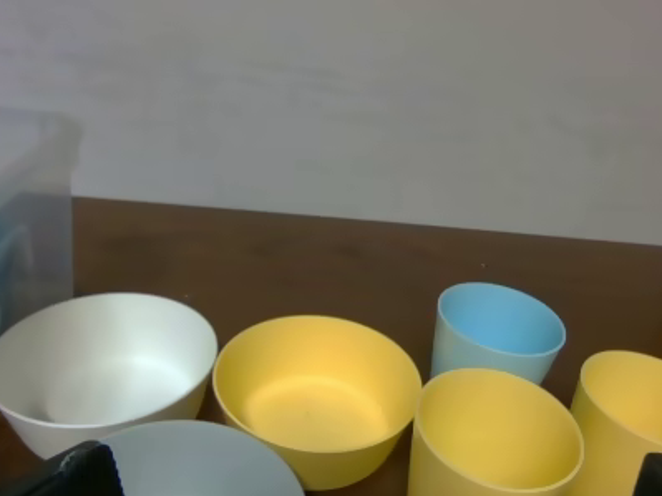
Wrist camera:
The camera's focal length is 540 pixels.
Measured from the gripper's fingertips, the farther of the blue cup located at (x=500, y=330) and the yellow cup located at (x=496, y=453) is the blue cup.
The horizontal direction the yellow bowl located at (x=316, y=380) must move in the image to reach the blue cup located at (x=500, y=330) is right.
